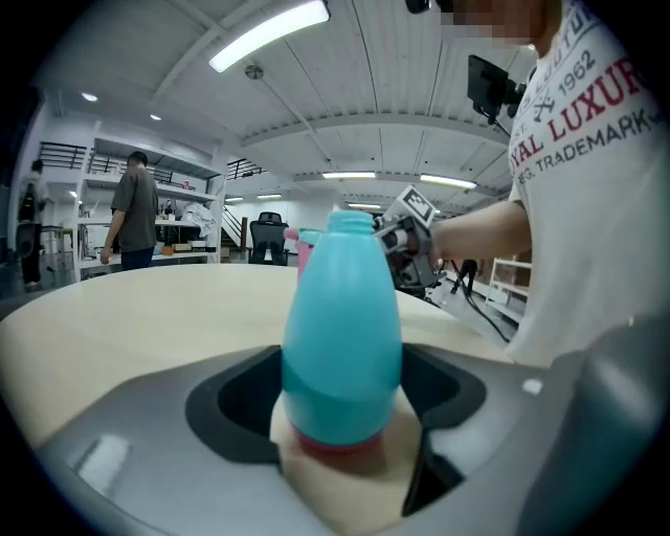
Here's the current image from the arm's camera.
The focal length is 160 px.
pixel <408, 281> camera distance - 0.25 m
pixel <253, 210> distance to camera - 5.28 m
pixel <266, 233> vs pixel <406, 244> farther - pixel <266, 233>
pixel <414, 149> depth beyond pixel <216, 157> - 0.38 m
pixel <202, 228> distance from lens - 1.76 m
